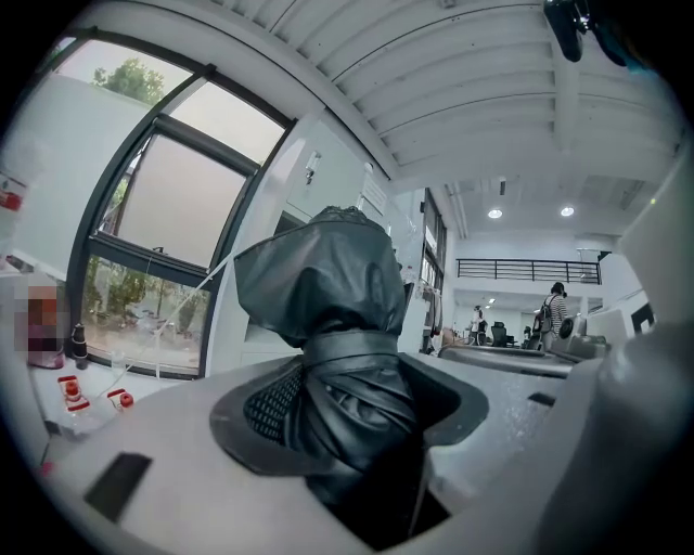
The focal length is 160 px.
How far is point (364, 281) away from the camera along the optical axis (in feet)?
0.27

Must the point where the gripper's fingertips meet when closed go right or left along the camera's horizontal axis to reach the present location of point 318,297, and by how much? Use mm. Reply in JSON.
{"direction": "left", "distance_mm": 22}

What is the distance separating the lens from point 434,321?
2.47 meters

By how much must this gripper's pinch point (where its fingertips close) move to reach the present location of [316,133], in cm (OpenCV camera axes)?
(-13.9, -64.0, 42.9)

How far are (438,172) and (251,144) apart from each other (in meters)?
1.80

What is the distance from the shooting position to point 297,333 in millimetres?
80

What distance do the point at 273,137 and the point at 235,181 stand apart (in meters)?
0.53

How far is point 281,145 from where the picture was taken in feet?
3.43

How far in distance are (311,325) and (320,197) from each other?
0.61m

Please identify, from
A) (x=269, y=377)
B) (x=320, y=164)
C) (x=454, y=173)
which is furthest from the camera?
(x=454, y=173)

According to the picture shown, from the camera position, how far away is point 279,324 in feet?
0.26

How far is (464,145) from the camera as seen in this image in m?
1.13

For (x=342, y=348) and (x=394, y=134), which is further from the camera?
(x=394, y=134)

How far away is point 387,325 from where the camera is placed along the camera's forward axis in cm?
8.5

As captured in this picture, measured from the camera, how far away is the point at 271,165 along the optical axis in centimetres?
101.2

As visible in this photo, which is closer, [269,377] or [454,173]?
[269,377]

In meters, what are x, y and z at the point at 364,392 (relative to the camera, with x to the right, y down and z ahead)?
(0.008, 0.054, 0.066)

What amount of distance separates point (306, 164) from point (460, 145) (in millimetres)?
1653

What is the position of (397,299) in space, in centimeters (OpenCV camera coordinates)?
(2.9, 1.3, 9.2)

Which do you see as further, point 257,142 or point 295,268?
point 257,142

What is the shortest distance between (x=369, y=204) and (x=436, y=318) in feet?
7.99

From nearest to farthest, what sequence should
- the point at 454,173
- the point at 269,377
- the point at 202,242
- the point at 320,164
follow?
the point at 269,377 → the point at 320,164 → the point at 202,242 → the point at 454,173

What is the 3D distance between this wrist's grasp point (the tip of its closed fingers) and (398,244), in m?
1.06

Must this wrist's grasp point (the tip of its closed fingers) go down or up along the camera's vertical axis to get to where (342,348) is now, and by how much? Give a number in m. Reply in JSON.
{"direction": "up", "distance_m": 0.020}

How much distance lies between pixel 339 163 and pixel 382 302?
30.15 inches

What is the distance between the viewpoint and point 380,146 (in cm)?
149.3

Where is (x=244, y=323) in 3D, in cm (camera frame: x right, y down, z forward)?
(-30.1, 13.7, 42.1)
